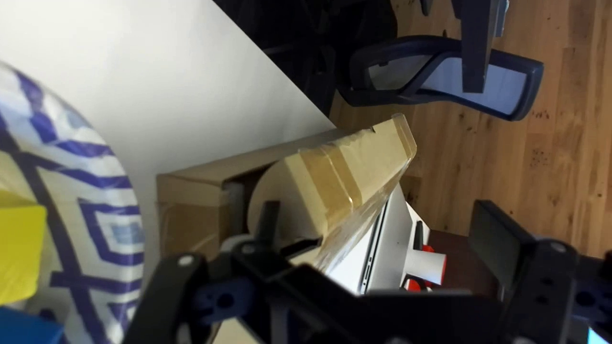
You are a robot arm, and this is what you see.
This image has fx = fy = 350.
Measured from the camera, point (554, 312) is 80 millimeters away.
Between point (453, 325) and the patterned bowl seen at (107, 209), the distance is 123 millimeters.
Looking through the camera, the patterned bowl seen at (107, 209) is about 132 millimeters away.
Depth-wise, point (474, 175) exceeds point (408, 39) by 618 millimeters.
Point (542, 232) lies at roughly 1645 millimeters from the camera.
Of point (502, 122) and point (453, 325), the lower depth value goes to point (453, 325).
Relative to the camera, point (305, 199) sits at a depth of 163 millimeters.
